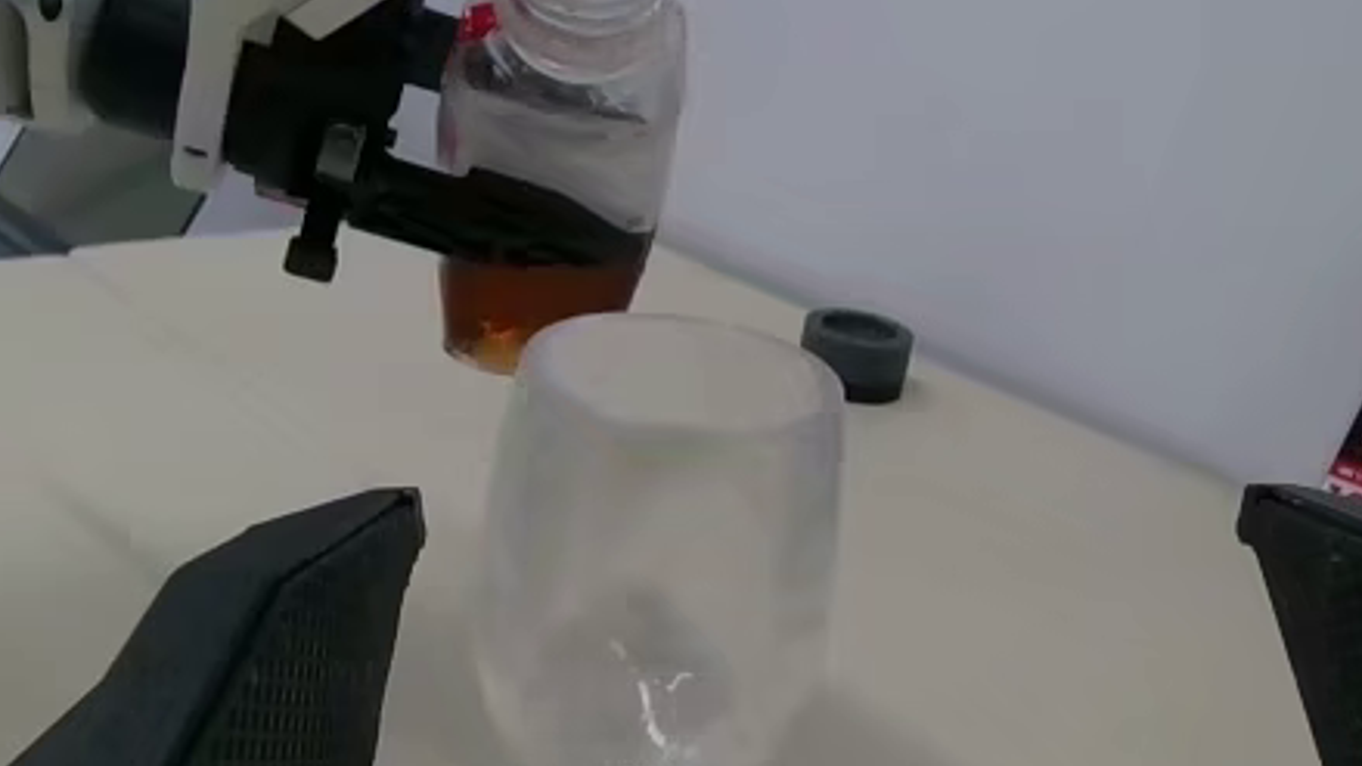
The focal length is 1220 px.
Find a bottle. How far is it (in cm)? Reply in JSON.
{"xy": [563, 79], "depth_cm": 29.1}
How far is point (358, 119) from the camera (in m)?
0.296
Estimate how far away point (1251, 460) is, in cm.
67.0
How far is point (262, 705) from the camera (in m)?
0.070
